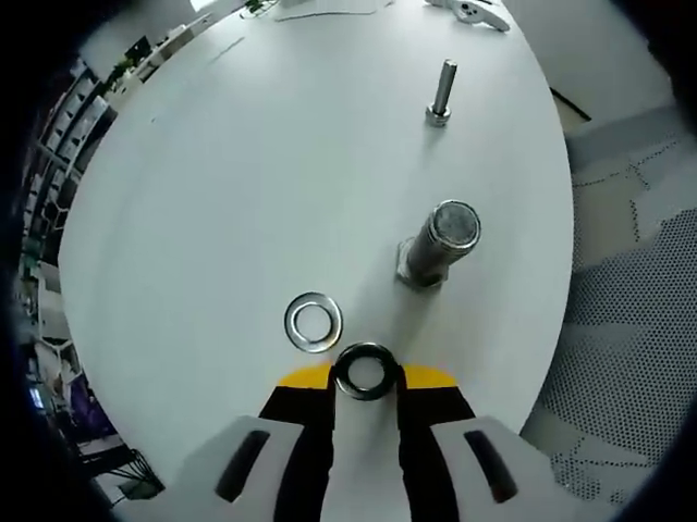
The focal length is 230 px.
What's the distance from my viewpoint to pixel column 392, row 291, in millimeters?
135 mm
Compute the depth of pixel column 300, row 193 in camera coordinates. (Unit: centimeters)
15.1 cm
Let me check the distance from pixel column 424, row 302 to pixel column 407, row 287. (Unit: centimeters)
1.4 cm
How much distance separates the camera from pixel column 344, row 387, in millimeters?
124 mm
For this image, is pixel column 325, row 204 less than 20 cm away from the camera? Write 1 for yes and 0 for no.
1
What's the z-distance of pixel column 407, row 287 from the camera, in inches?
5.3 in
